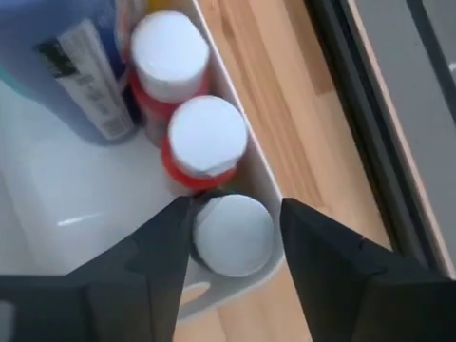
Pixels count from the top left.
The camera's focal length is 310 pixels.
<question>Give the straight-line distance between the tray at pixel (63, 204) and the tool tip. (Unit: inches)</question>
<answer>5.3 inches</answer>
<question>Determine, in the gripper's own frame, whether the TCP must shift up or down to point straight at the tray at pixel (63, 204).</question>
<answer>down</answer>
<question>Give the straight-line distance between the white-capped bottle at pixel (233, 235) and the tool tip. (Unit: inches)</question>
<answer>0.3 inches</answer>
